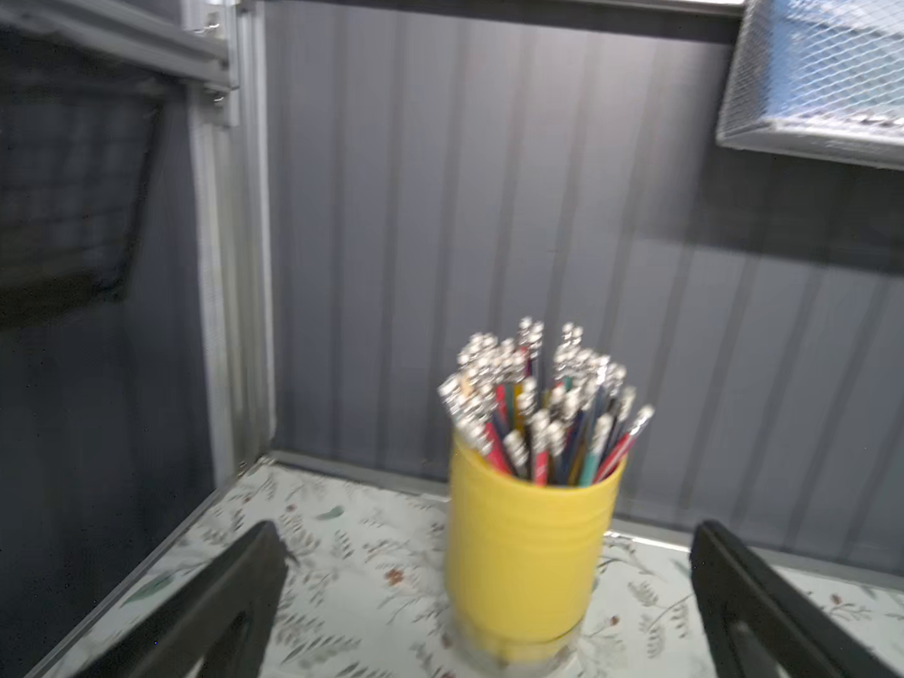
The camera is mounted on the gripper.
The fingertips would draw even with the cup at (526, 552) after a forward move of ten centimetres.
To face the cup at (526, 552) head-on, the arm should shift in its camera frame down.
The lateral correction needed for the cup at (526, 552) is to the right.
